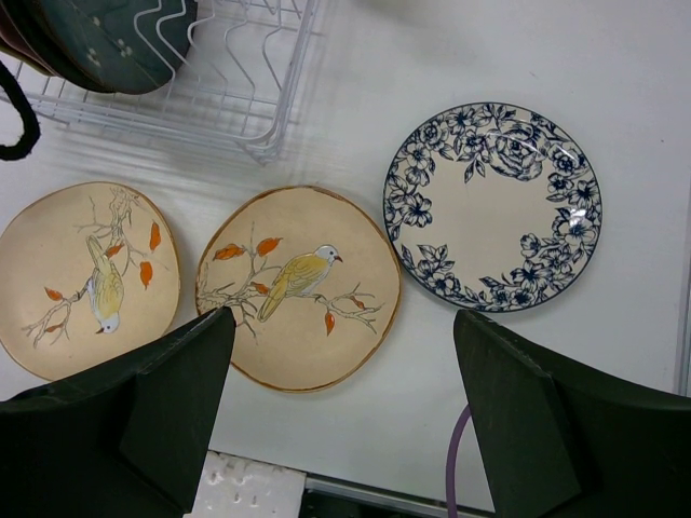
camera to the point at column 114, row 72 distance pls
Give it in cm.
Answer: It's about 39.0 centimeters away.
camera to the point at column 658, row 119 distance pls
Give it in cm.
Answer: It's about 45.2 centimeters away.
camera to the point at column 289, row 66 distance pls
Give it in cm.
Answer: It's about 46.3 centimeters away.
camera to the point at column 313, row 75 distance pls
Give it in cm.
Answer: It's about 47.3 centimeters away.
